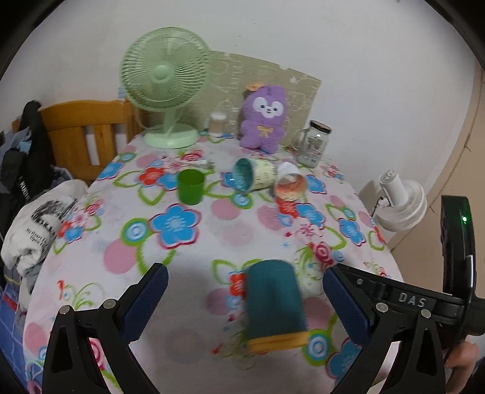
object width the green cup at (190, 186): 1.8 inches
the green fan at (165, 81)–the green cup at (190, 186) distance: 9.9 inches
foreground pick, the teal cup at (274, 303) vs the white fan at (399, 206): the teal cup
